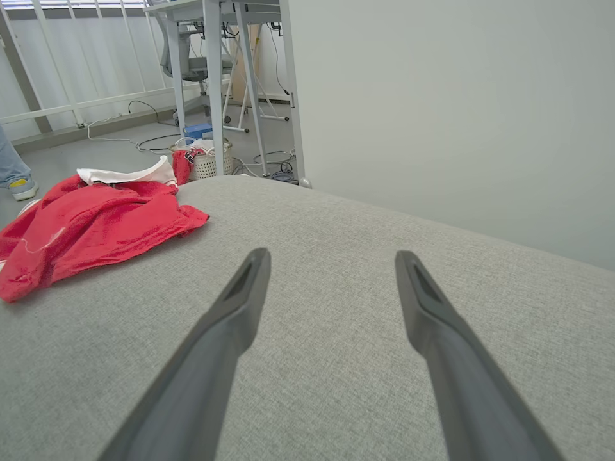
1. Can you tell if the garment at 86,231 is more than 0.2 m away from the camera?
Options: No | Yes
Yes
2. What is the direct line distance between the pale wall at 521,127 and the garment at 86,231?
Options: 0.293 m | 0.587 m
0.587 m
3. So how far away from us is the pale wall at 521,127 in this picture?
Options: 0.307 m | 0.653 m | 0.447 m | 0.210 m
0.447 m
